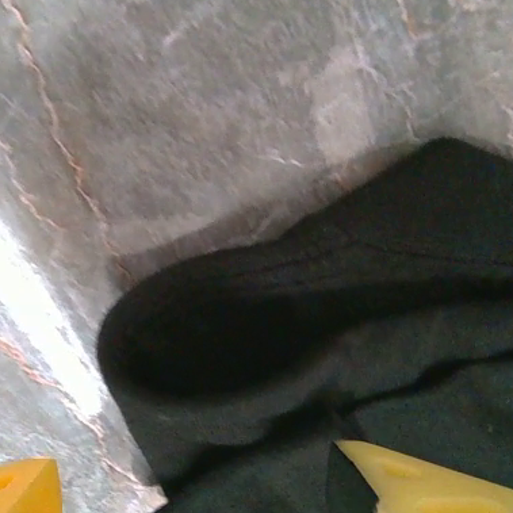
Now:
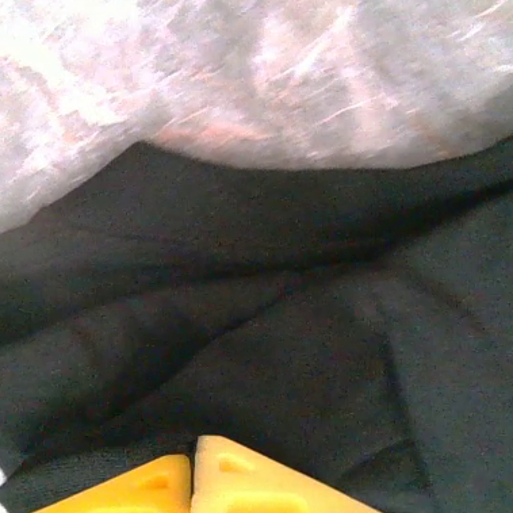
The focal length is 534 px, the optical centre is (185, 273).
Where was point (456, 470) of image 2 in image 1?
out of view
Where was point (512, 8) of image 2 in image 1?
out of view
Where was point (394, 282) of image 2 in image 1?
out of view
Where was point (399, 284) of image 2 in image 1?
out of view
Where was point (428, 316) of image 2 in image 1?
out of view
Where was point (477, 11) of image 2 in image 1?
out of view
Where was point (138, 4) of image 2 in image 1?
out of view
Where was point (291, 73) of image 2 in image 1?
out of view
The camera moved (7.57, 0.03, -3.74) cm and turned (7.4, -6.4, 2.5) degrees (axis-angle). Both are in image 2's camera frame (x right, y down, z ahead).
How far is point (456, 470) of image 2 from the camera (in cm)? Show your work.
Same point in image 1: out of view, so can't triangulate
Estimated depth: about 14.5 cm
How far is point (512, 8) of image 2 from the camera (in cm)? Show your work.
Same point in image 1: out of view, so can't triangulate
Estimated depth: about 11.5 cm
